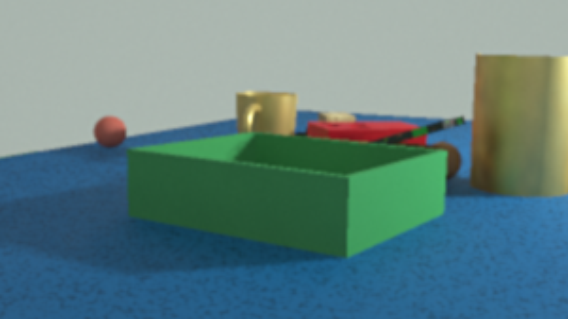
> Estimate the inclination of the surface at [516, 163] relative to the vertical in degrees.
1
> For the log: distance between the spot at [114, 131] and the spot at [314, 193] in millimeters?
507
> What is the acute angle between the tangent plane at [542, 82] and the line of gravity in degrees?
0
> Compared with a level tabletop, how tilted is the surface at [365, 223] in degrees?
90
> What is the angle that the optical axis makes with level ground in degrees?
9
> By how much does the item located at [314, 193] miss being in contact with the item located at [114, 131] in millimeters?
290
